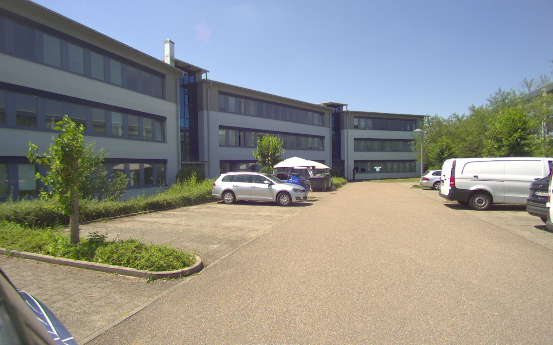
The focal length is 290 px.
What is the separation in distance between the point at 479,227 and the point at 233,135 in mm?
23649

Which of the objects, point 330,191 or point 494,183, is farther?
point 330,191

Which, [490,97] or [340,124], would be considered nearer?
[490,97]

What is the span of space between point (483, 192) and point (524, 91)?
23.4 meters

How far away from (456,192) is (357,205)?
3.61 meters

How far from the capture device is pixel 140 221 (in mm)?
8629

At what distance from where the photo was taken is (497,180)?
1008 centimetres

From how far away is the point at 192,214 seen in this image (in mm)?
10107

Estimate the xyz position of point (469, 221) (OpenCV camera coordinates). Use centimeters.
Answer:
(552, 135, 802)

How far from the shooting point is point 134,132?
21401 mm

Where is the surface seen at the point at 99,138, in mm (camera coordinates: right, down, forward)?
(-10213, -1926, 16969)

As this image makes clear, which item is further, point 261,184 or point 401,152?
point 401,152

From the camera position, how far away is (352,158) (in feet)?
139

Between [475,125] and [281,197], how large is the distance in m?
25.6

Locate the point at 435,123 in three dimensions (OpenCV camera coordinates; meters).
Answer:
(20.24, -5.83, 35.65)

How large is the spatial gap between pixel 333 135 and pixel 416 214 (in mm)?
33307

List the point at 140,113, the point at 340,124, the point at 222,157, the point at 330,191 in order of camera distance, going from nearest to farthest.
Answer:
1. the point at 140,113
2. the point at 330,191
3. the point at 222,157
4. the point at 340,124

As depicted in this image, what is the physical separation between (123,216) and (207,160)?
17110 millimetres

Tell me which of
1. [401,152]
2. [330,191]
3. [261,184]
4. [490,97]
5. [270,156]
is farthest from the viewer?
[401,152]

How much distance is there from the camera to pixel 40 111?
46.7ft

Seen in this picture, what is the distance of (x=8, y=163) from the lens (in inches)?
511

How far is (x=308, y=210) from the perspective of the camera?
11.0 meters

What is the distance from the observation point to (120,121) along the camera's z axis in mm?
18592
